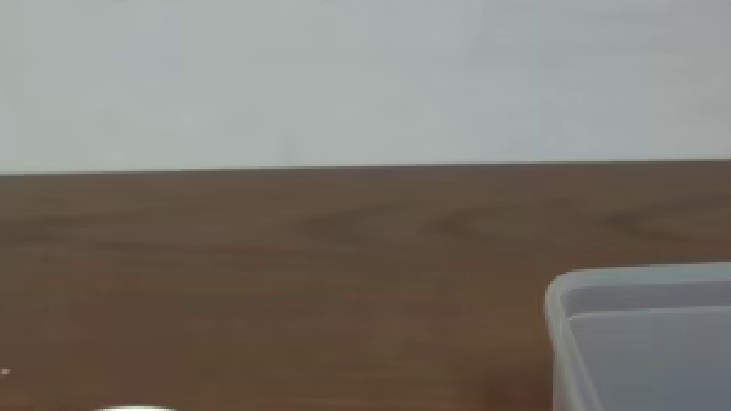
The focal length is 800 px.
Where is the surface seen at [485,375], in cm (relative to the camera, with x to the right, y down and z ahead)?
(5.8, 8.3, 38.2)

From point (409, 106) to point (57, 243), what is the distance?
0.26 metres

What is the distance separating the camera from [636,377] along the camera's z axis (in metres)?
0.29

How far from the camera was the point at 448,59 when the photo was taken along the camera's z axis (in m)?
0.57

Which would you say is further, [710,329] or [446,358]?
[446,358]

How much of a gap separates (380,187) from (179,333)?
0.21 m

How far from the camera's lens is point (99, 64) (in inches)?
22.60

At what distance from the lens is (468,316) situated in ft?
1.41

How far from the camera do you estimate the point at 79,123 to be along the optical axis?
0.59 metres

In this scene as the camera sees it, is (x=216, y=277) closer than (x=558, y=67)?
Yes

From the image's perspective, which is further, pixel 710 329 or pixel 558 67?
pixel 558 67

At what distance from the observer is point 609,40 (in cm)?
56.5

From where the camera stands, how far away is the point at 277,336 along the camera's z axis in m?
0.41

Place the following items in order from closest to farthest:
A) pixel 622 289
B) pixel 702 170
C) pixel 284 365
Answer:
pixel 622 289
pixel 284 365
pixel 702 170

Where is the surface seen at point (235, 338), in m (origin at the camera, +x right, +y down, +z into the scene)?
(-0.068, 0.070, 0.413)

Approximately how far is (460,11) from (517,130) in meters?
0.10

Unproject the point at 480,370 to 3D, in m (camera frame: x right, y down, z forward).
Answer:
(0.056, 0.081, 0.386)

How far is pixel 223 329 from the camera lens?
422 millimetres

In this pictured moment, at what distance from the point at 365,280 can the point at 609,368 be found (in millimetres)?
201

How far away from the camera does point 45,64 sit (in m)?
0.57

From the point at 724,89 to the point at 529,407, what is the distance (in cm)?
33.5

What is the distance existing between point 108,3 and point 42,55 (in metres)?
0.06

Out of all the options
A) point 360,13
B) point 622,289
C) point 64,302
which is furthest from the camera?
point 360,13
